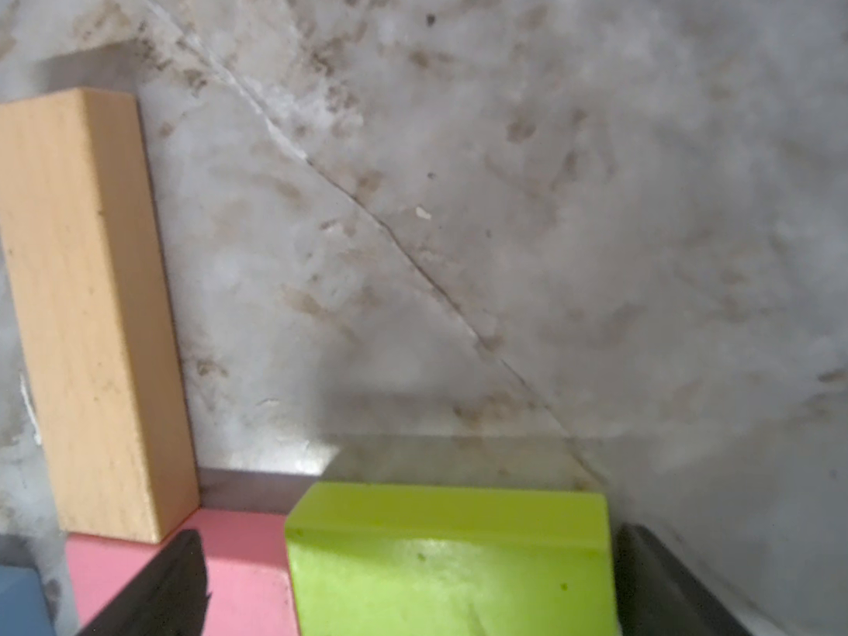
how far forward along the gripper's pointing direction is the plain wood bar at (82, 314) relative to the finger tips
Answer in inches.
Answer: 1.1 inches
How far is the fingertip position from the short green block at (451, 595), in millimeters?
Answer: 8 millimeters
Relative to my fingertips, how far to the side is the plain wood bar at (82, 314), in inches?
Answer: 2.7 inches to the left
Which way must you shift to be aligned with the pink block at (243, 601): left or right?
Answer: Left
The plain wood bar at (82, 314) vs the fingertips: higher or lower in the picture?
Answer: Higher
